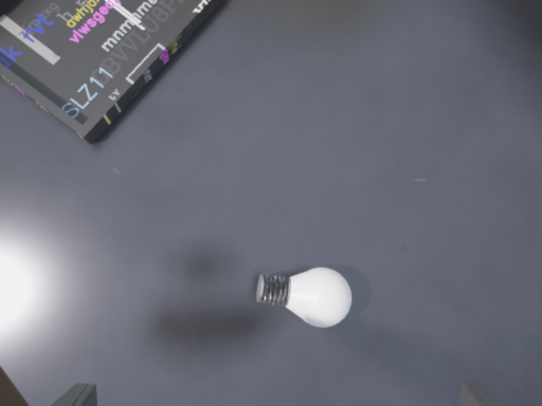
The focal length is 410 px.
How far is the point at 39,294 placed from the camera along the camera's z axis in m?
0.231

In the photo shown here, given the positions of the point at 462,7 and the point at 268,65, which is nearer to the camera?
the point at 268,65

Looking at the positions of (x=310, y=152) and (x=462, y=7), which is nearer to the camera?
(x=310, y=152)

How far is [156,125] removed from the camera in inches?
10.06

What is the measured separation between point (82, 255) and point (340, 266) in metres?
0.157

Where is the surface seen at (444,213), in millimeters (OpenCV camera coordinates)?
(118, 7, 278)

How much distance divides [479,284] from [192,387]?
197 mm

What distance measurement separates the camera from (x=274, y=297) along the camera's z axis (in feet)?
0.751

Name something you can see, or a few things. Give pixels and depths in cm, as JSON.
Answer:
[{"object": "bulb", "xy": [309, 295], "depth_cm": 22.5}]

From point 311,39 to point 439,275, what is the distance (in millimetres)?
182

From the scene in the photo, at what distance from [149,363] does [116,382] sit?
0.020 metres

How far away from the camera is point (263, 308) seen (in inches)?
9.82

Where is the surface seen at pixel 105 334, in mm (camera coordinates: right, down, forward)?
(-95, 75, 233)

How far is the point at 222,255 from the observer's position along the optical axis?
25.0 cm

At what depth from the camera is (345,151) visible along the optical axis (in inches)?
10.76

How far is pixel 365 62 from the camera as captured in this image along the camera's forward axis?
0.286 m

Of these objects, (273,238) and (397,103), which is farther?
(397,103)

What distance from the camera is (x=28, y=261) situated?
0.762ft
